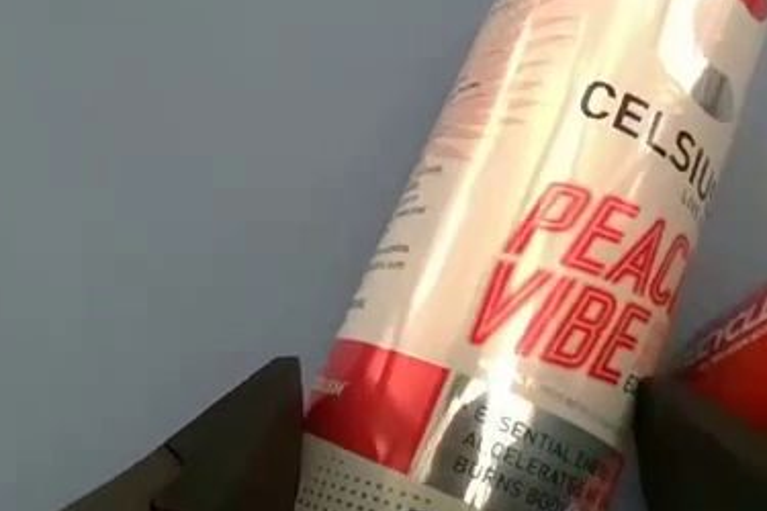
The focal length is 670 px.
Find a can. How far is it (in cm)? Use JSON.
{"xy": [498, 346], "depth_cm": 9.5}
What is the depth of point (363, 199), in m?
0.147
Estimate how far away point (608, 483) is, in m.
0.101
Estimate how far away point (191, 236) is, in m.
0.148
